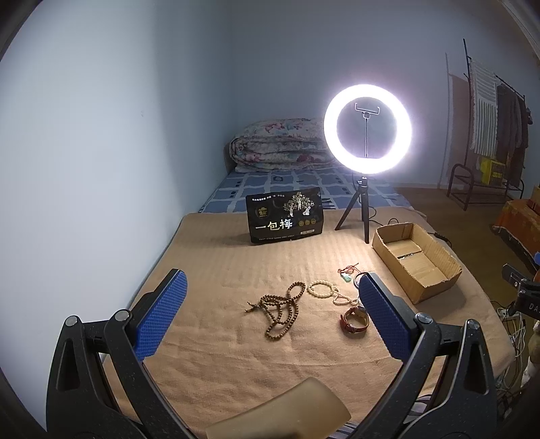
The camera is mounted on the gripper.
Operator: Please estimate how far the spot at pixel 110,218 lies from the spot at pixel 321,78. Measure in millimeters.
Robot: I'd say 1747mm.
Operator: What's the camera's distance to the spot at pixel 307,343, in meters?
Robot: That's 0.339m.
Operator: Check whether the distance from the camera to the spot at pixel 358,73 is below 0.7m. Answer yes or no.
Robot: No
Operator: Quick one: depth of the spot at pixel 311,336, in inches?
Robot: It's about 13.8in away.
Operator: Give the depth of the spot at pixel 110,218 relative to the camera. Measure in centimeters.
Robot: I'd estimate 39.3cm.
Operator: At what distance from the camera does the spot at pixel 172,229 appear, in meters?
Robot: Estimated at 0.695m.
